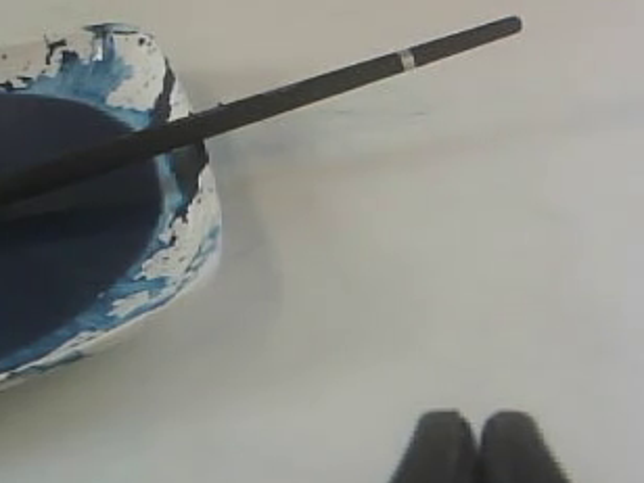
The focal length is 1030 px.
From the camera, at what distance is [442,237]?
15.83 inches

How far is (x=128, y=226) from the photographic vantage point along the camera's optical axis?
41.0 cm

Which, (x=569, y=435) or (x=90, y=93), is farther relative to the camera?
(x=90, y=93)

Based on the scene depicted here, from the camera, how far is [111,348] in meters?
0.368

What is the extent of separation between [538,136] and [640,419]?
173 millimetres

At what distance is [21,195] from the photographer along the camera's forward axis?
0.415 m

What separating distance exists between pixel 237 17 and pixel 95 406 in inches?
11.59

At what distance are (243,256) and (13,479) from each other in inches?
4.67

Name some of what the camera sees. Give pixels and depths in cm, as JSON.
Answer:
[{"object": "paint dish", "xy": [189, 251], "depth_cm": 37.4}, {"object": "black-handled brush", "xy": [210, 128], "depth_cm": 42.6}]

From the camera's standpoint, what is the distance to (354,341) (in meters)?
0.359

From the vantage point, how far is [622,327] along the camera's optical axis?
0.352m

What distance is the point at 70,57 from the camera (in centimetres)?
51.1

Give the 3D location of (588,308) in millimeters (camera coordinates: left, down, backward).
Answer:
(-95, 24, -361)

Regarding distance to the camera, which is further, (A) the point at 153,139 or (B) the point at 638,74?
(B) the point at 638,74

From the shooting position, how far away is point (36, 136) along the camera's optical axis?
18.57 inches

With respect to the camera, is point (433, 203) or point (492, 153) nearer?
point (433, 203)

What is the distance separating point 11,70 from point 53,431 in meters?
0.232

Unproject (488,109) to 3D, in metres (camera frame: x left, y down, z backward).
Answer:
(-0.078, -0.062, -0.479)
